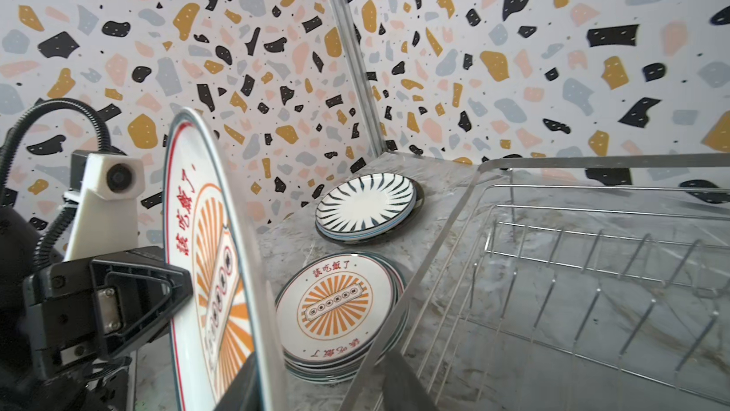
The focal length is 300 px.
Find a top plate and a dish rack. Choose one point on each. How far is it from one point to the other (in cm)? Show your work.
Top plate: at (365, 202), depth ≈ 61.2 cm
Dish rack: at (578, 347), depth ≈ 29.3 cm
Gap across the image ≈ 20.9 cm
Depth gap = 61.2 − 29.3 = 31.9 cm
Total distance = √(gap across the image² + depth gap²) = √(20.9² + 31.9²) = 38.1 cm
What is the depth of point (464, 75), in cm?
59.3
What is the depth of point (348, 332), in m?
0.374
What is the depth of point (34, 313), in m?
0.190
